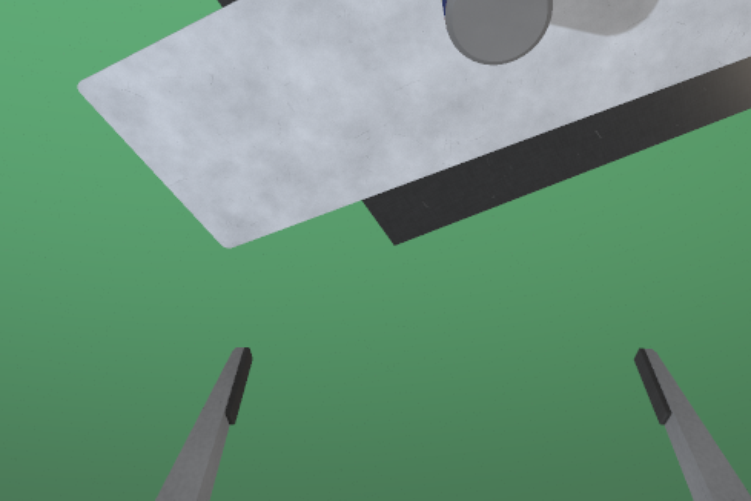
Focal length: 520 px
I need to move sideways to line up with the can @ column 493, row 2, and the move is 4.3 cm to the right.
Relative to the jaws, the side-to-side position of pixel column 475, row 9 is 3.2 cm to the right.
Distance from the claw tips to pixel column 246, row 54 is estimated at 40.6 cm.
